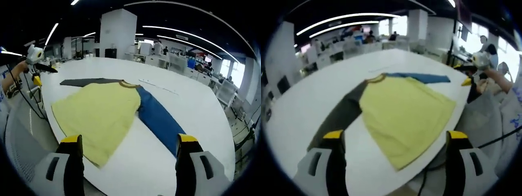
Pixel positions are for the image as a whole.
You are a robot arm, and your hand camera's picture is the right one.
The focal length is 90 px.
| the blue sleeve @ (424, 76) distance to camera | 21 inches. |
| dist the spot at (380, 104) to the grey sleeve @ (340, 116) | 7 inches. |
| proximity winner the spot at (382, 28) vs the grey sleeve @ (340, 116) | The grey sleeve @ (340, 116). |
| d(the spot at (446, 58), the blue sleeve @ (424, 76)) | 78 inches. |
| the spot at (346, 44) to the spot at (376, 64) dist | 56 inches. |
| nearer of the spot at (346, 44) and the spot at (446, 58) | The spot at (346, 44). |
